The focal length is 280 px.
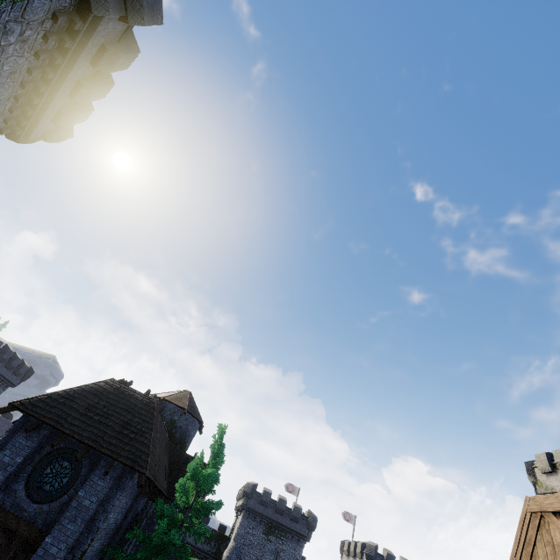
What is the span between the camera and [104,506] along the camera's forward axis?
11.6 metres

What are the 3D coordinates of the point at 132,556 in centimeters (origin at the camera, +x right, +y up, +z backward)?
(-661, -1244, -1264)

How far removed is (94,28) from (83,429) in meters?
16.5

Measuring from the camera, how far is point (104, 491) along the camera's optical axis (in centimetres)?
1176

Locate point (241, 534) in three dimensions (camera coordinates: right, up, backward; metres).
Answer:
(-5.39, -36.17, -39.90)

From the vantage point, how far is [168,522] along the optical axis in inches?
530

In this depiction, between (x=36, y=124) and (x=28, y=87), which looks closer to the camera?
(x=28, y=87)

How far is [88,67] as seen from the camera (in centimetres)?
1259

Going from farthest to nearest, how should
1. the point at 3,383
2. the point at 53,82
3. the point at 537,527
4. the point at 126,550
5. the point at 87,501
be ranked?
the point at 3,383
the point at 126,550
the point at 53,82
the point at 87,501
the point at 537,527

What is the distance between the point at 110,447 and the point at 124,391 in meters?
3.51

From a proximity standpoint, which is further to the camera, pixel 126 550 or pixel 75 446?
pixel 126 550

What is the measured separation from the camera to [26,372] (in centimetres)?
4568

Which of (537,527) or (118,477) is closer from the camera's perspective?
(537,527)

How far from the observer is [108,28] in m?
10.9

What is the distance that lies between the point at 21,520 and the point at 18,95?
1753 cm

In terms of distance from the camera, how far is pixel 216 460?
16149mm

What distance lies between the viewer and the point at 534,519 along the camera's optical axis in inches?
310

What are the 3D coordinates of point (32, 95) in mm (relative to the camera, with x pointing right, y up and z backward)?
(-11181, 8327, -12700)

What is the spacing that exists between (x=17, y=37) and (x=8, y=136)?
27.6 ft

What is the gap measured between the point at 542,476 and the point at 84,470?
43.3 m

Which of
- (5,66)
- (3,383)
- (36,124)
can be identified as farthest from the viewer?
(3,383)

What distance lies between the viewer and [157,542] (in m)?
12.5

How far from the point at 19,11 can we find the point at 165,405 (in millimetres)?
26094
